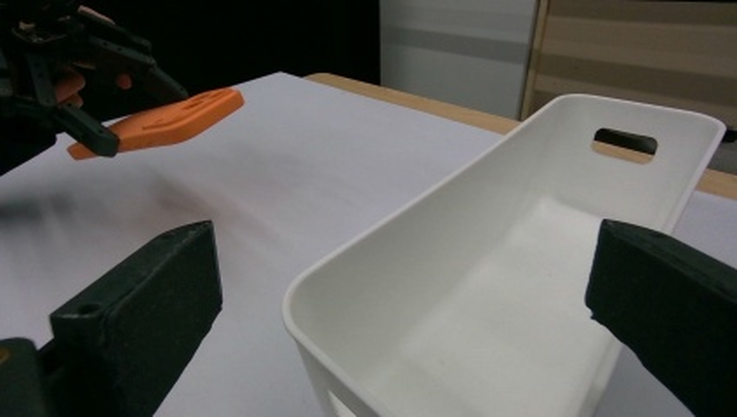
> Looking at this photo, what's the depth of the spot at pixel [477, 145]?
0.432 meters.
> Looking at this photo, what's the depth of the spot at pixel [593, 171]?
0.294 meters.
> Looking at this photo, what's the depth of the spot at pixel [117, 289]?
0.060 meters.
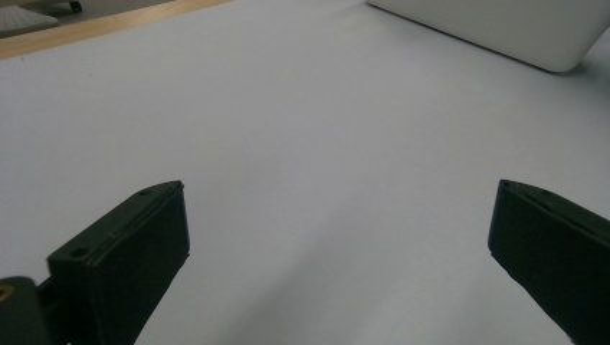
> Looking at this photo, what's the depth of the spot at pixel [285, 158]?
0.216 meters.
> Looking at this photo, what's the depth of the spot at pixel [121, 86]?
0.259 meters.
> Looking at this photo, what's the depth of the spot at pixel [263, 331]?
0.140 meters.
